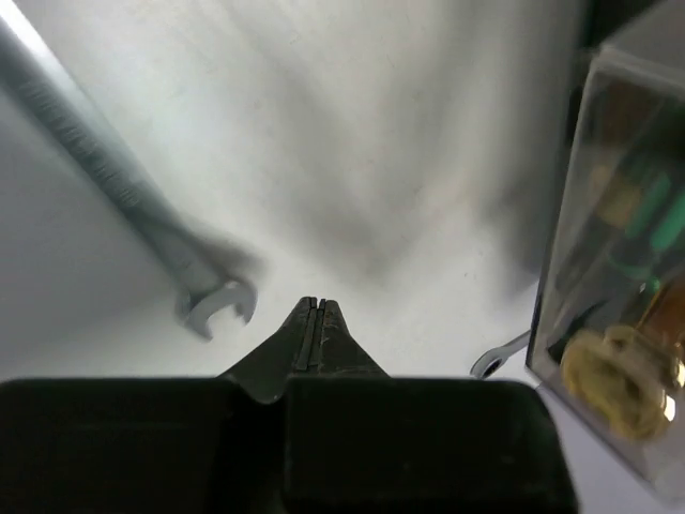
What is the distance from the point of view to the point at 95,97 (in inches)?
4.18

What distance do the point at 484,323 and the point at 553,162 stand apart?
0.525ft

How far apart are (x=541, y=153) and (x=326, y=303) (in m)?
0.190

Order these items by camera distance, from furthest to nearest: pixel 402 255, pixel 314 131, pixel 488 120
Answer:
pixel 402 255 > pixel 488 120 > pixel 314 131

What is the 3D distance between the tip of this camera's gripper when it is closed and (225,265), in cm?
4.3

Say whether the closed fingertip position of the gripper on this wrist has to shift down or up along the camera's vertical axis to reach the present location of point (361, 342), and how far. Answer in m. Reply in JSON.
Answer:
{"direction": "down", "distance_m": 0.034}

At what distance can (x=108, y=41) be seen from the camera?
10.1cm

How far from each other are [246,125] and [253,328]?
9.8 cm

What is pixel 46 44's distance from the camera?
0.095m

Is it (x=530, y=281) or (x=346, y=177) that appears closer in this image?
(x=346, y=177)

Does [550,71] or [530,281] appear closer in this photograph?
[550,71]

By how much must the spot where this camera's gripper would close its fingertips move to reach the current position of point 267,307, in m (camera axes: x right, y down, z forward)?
(-0.026, 0.005, 0.044)

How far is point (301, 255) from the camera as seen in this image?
0.610 ft

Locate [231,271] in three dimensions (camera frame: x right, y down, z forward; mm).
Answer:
(-41, 4, 168)

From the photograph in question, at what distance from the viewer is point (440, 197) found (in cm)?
22.0

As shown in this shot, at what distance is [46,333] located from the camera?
5.44 inches

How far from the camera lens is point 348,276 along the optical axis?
216mm

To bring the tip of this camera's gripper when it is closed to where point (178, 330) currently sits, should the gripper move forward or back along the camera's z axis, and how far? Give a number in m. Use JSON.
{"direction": "forward", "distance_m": 0.022}

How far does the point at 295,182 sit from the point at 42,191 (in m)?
0.081

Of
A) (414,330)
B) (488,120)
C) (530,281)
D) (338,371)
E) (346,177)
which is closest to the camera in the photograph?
(338,371)

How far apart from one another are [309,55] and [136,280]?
95mm

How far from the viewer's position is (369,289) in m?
0.234

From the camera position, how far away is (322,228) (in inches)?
7.23

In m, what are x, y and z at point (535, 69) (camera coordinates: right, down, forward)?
(0.097, -0.093, 0.201)

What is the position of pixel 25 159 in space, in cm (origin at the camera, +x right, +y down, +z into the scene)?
(-7.9, -2.6, 10.6)

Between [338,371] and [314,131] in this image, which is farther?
[314,131]

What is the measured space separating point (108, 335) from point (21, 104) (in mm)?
85
